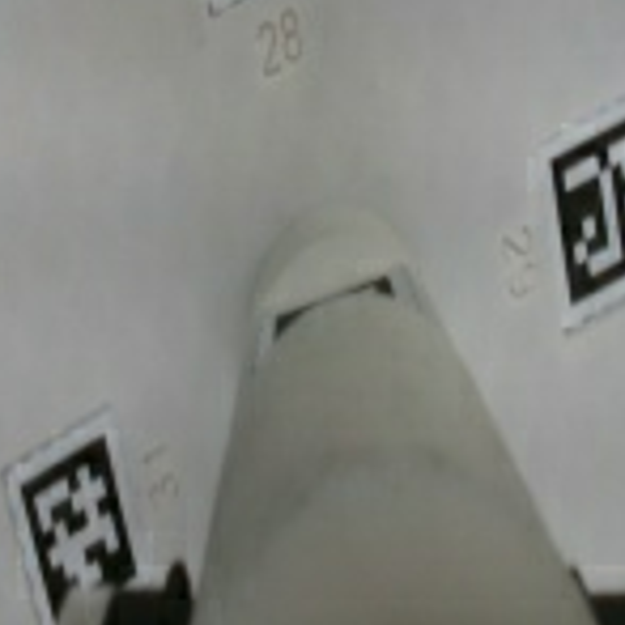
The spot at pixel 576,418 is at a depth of 6.3in.
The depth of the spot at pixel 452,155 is 5.9in.
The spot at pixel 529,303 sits 6.1in from the camera.
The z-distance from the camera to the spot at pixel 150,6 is 5.7in.
